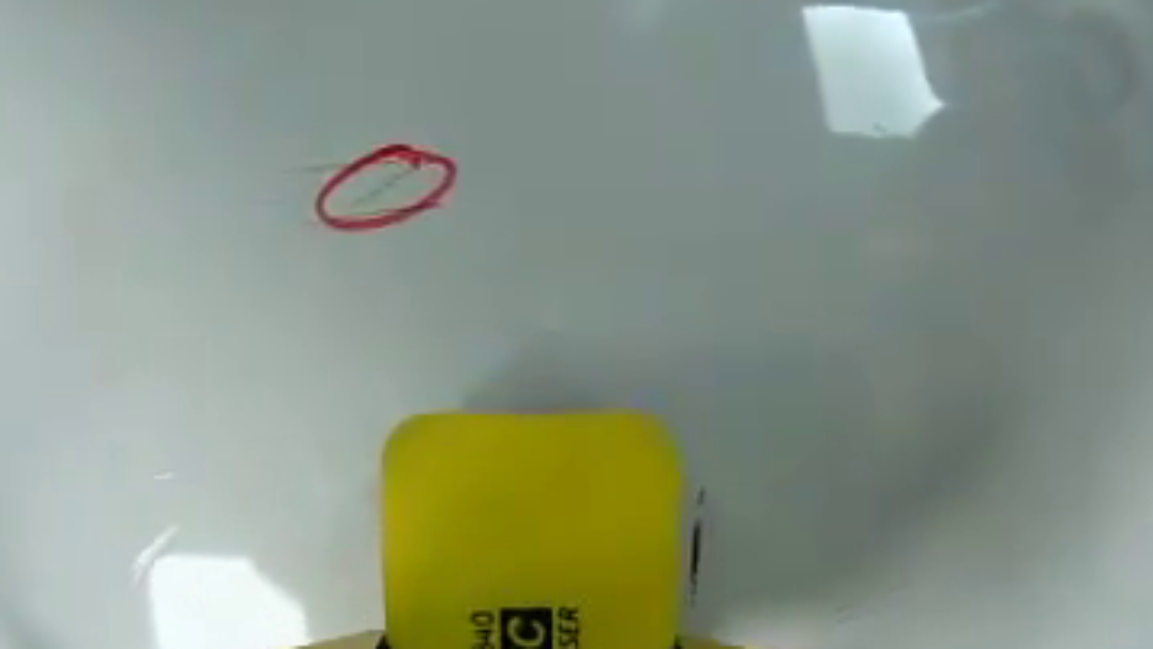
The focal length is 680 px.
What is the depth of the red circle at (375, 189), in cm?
15.5
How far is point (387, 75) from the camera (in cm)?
15.1
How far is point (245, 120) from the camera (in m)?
0.150
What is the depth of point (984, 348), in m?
0.142
